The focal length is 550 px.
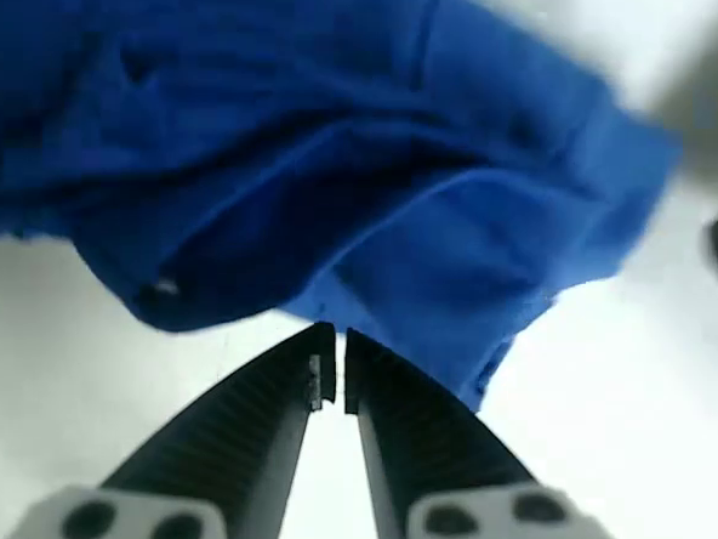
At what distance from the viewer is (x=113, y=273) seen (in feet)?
0.532

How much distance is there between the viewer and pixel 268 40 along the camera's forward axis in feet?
0.476

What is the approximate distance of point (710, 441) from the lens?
20.5 centimetres

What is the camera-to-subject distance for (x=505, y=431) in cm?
20.9

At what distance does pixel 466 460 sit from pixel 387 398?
0.023 m

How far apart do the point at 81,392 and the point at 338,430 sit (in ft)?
0.329

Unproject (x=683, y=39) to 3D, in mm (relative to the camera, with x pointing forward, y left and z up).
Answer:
(140, -82, 58)

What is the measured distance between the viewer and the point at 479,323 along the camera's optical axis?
0.551 ft

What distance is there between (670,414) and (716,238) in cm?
8.6

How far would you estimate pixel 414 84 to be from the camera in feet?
0.477

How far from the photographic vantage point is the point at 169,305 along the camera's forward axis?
16.6 cm

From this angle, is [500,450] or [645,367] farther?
[645,367]

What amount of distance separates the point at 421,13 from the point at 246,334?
0.116 meters

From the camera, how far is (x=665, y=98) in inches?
5.78

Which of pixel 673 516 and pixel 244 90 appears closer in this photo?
pixel 244 90

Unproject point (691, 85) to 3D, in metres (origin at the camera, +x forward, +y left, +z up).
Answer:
(0.145, -0.087, 0.048)

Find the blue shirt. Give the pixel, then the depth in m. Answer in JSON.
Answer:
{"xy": [329, 157], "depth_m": 0.154}

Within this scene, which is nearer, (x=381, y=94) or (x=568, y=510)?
(x=568, y=510)
